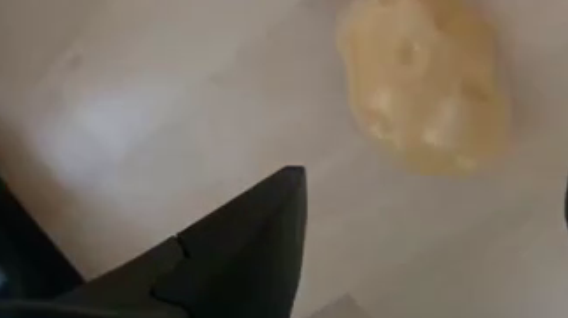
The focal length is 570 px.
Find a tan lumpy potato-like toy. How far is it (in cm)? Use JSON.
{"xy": [426, 93], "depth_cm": 14.5}
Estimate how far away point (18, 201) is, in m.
0.23
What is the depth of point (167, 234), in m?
0.07
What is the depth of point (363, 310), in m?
0.21
